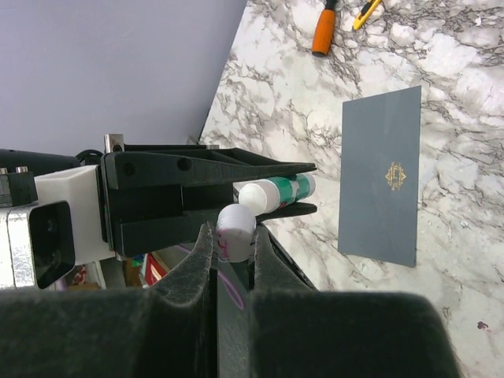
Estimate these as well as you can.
the envelope major axis length (centimeters): 22.1
the envelope width across (centimeters): 10.7
the screwdriver z-depth (centimeters): 46.0
